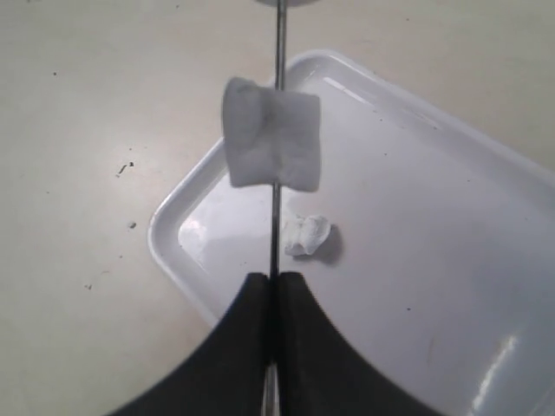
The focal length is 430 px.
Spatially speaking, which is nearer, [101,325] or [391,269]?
[391,269]

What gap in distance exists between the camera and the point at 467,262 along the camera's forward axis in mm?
240

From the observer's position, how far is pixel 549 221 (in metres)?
0.23

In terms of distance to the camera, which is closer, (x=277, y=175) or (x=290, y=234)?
(x=277, y=175)

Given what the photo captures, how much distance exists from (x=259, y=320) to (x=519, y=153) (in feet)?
0.71

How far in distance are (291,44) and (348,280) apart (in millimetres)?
185

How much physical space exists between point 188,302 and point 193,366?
0.715 feet

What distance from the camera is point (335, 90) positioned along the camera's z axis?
302 millimetres

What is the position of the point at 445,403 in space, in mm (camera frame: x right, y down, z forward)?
(86, 109, 221)

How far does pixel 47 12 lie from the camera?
43.7 cm

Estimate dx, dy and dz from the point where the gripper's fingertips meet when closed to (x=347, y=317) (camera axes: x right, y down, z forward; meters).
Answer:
(0.042, 0.042, 0.129)

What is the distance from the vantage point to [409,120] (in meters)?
0.28

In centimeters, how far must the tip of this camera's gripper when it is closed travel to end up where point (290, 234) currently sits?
15.1

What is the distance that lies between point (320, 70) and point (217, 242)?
0.467 ft

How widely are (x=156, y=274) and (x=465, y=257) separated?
0.20 m

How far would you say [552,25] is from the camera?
275 mm

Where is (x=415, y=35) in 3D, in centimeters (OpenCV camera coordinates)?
(9.8, -10.8, 30.2)

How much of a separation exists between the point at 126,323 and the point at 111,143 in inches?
5.72

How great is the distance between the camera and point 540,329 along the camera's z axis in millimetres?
219

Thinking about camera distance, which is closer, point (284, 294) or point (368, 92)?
point (284, 294)

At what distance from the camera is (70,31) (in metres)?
0.42

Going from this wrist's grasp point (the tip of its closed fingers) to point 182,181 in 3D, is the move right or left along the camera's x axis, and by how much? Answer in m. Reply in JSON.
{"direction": "left", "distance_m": 0.067}

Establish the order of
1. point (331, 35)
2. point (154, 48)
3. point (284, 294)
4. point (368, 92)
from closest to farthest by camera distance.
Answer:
1. point (284, 294)
2. point (368, 92)
3. point (331, 35)
4. point (154, 48)

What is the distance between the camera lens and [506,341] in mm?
222

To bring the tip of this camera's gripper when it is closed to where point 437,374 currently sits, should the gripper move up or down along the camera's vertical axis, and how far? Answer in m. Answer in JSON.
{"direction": "down", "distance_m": 0.065}

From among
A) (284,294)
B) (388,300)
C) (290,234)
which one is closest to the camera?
(284,294)

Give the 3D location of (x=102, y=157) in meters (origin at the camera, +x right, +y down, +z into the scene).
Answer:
(-0.141, -0.026, 0.348)
